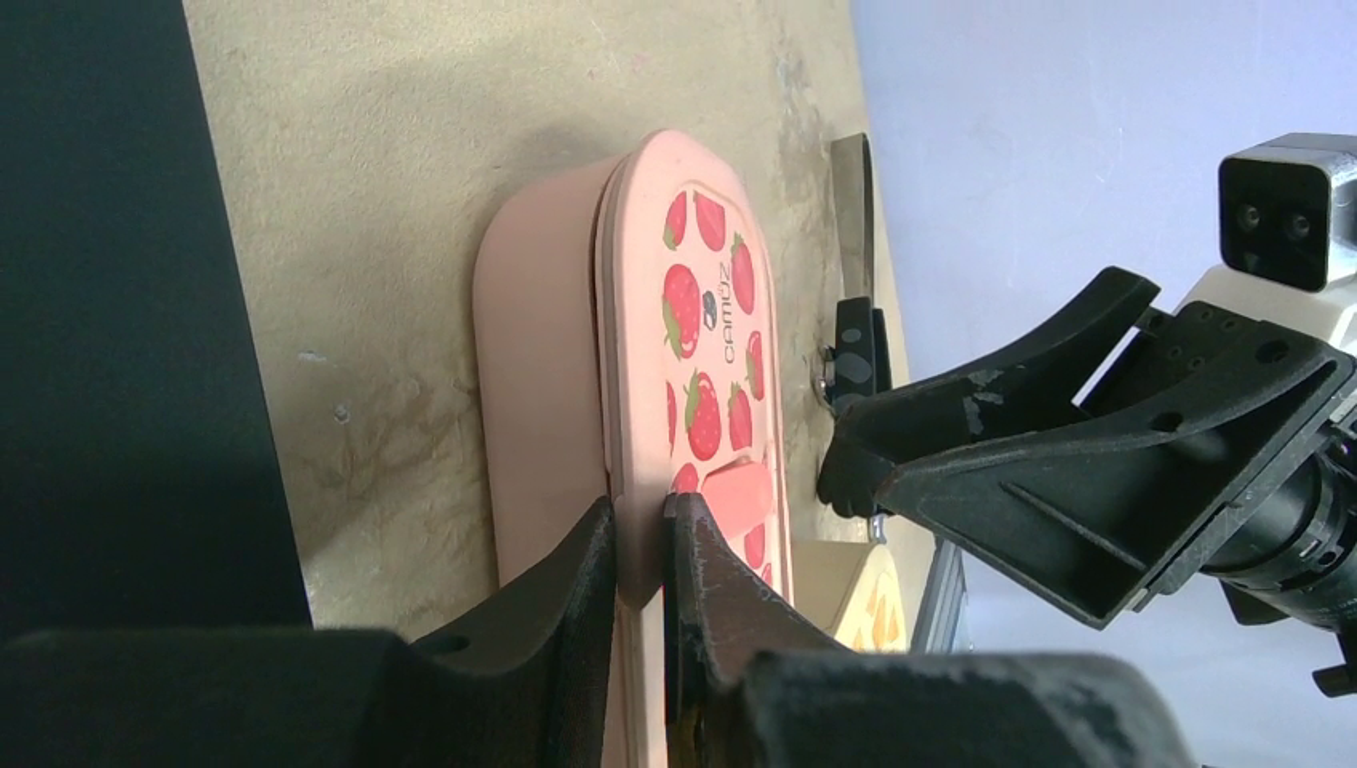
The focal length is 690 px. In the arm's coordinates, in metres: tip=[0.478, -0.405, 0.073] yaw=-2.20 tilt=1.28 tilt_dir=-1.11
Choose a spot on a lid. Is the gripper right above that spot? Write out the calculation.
Lid: at (680, 255)
Going straight down, the gripper lands at: (524, 502)
Offset right in the image ≈ 0.007 m
Offset up in the image ≈ 0.057 m
Image right, in the arm's axes = (cos(yaw), sin(yaw)) = (cos(-2.20), sin(-2.20)) = (-0.589, -0.808)
Image up, in the arm's axes = (-sin(yaw), cos(yaw)) = (0.808, -0.589)
Move = offset right × image right + offset up × image up = 0.007 × (-0.589, -0.808) + 0.057 × (0.808, -0.589) = (0.042, -0.039) m
Target = tip + move = (0.478, -0.405) + (0.042, -0.039) = (0.520, -0.444) m
Distance to move = √(0.042² + (-0.039)²) = 0.057 m
Lined up (within 0.02 m)? 0.057 ≥ 0.02, so no
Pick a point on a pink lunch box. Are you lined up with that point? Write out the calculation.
Pink lunch box: at (624, 279)
Going straight down, the gripper lands at: (524, 502)
Offset right in the image ≈ -0.014 m (measured parallel to the ground, though from here the point appears right of the landing spot)
Offset up in the image ≈ 0.045 m
Image right, in the arm's axes = (cos(yaw), sin(yaw)) = (cos(-2.20), sin(-2.20)) = (-0.589, -0.808)
Image up, in the arm's axes = (-sin(yaw), cos(yaw)) = (0.808, -0.589)
Move = offset right × image right + offset up × image up = -0.014 × (-0.589, -0.808) + 0.045 × (0.808, -0.589) = (0.045, -0.015) m
Target = tip + move = (0.478, -0.405) + (0.045, -0.015) = (0.523, -0.420) m
Distance to move = √(0.045² + (-0.015)²) = 0.047 m
Lined up (within 0.02 m)? 0.047 ≥ 0.02, so no
